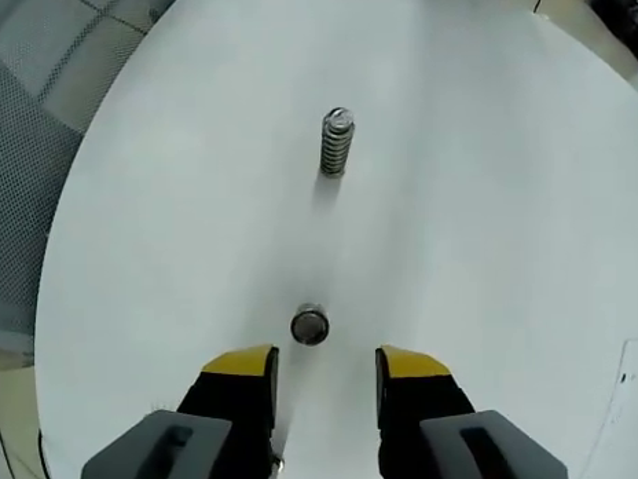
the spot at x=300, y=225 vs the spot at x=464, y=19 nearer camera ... the spot at x=300, y=225
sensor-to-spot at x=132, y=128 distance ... 0.19 m
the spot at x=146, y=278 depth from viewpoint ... 0.17 m
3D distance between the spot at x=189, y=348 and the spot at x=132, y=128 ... 0.17 m
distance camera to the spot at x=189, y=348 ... 0.16 m
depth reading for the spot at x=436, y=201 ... 0.18 m
